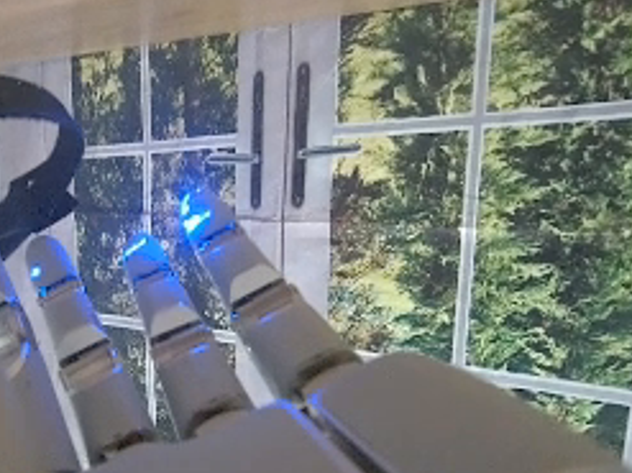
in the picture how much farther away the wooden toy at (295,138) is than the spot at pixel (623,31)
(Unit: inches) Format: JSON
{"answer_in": null}

